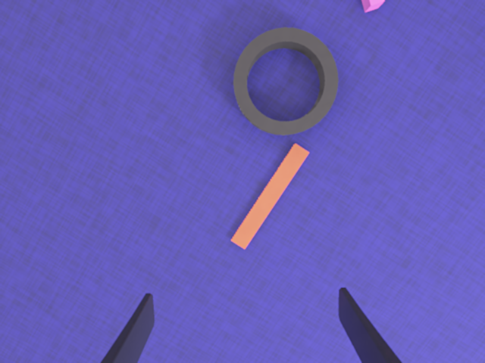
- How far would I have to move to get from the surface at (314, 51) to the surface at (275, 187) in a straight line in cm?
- Around 14.0 cm.
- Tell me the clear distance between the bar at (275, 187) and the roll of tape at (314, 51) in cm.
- Around 1.0 cm.
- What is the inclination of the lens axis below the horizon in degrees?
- Around 83°.
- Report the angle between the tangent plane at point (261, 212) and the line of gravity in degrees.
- Around 90°.
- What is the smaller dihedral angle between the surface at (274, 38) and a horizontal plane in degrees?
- Around 1°.
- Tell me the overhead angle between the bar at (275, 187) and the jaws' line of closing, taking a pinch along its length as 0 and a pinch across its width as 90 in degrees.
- Around 56°.
